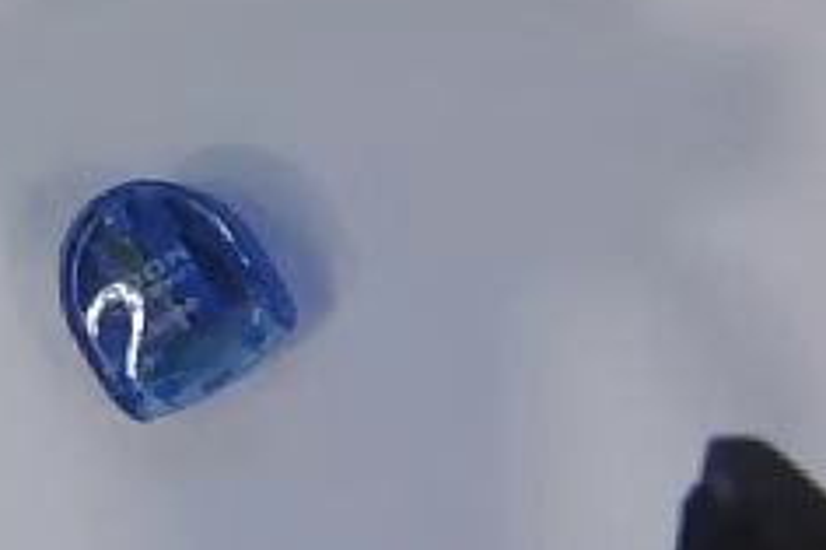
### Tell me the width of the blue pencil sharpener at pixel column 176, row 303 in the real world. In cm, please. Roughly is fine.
4 centimetres

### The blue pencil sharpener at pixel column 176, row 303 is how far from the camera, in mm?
304 millimetres

